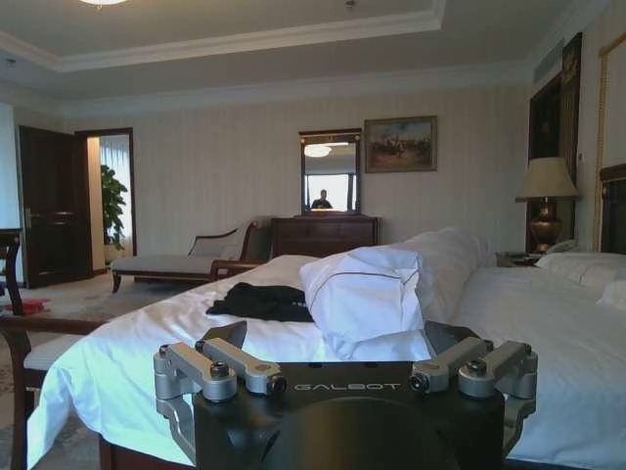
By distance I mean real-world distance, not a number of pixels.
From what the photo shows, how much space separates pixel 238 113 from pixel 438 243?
361.1 centimetres

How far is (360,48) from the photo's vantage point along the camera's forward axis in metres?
3.590

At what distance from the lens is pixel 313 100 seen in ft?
14.655

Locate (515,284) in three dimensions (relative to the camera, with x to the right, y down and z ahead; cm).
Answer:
(96.2, 21.9, 183.3)

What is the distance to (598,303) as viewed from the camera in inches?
56.26

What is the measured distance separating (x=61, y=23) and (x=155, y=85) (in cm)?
127.0

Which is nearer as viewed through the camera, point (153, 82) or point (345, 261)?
point (345, 261)

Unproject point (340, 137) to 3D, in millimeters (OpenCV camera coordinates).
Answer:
(302, -1148, 4392)

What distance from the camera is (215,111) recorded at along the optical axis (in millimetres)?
4741

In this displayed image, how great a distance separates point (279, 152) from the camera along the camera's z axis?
4599 millimetres

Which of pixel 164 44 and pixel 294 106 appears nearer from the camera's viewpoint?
pixel 164 44

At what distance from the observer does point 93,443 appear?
5.077 feet

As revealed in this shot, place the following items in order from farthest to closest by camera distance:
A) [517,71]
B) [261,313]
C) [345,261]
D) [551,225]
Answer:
[517,71], [551,225], [261,313], [345,261]

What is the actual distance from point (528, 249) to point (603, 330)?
3.160 m

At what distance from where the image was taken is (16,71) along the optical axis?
160.85 inches

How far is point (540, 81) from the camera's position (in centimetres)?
373.8

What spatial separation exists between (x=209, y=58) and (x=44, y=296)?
124.08 inches

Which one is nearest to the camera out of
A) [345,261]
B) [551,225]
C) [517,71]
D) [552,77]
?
[345,261]

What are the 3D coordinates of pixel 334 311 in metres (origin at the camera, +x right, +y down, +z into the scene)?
(0.042, 0.157, 0.828)

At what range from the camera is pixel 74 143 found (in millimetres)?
5168

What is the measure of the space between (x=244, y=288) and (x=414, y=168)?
3.455m

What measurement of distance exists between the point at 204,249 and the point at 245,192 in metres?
0.865
